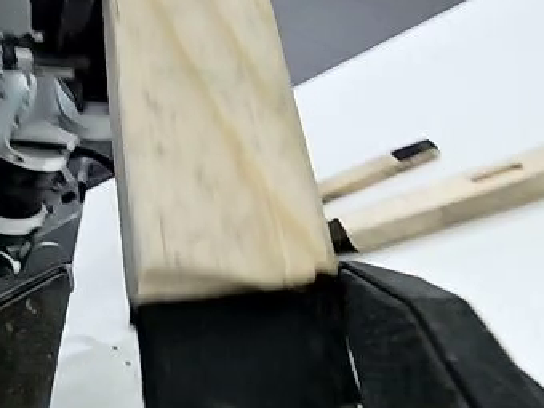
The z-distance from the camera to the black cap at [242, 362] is 0.09 m.
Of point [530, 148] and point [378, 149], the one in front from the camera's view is point [530, 148].
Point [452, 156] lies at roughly 0.43 m from the camera.
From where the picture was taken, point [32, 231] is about 0.35 m away.
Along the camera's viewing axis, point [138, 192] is 0.10 m out.
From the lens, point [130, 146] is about 0.11 m away.
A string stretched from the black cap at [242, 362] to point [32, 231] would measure 0.31 m.
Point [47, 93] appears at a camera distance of 0.29 m.
